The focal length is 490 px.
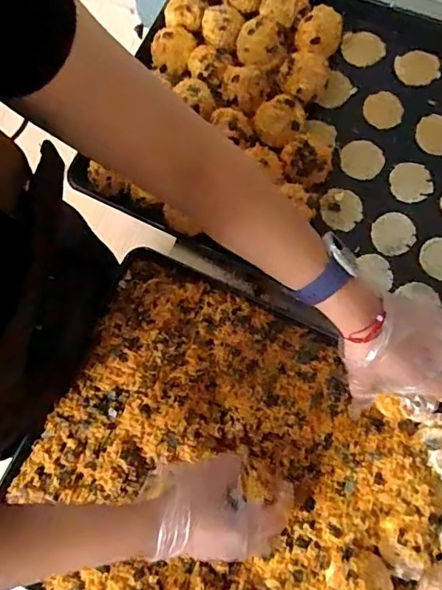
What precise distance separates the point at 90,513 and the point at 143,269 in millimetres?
290

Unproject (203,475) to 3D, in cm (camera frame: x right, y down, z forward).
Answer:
(-1.6, 17.0, 46.1)

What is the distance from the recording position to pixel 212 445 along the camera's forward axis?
54.5cm

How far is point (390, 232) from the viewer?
0.601 metres

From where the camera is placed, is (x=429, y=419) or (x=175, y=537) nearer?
(x=175, y=537)

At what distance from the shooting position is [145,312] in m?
0.593

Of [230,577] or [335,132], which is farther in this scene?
[335,132]

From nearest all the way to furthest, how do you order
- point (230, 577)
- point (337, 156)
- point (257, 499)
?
point (257, 499), point (230, 577), point (337, 156)

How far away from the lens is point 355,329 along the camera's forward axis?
18.00 inches

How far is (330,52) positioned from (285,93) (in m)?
0.085

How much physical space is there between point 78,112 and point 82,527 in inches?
13.34

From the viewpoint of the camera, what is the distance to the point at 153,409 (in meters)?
0.545

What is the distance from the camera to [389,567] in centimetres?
48.2

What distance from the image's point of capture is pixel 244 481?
47.1 centimetres

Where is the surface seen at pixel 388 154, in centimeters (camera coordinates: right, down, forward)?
(21.5, -17.9, 62.5)

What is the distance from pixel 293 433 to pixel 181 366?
0.480ft

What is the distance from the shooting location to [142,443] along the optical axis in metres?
0.542

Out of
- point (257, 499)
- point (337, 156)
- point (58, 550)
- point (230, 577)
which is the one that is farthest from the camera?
point (337, 156)

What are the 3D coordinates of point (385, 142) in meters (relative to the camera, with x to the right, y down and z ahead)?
(0.212, -0.195, 0.630)

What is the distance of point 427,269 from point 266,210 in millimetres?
303

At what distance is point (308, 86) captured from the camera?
62.3cm

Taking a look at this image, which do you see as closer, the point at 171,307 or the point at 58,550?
the point at 58,550

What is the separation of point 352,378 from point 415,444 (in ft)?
0.290
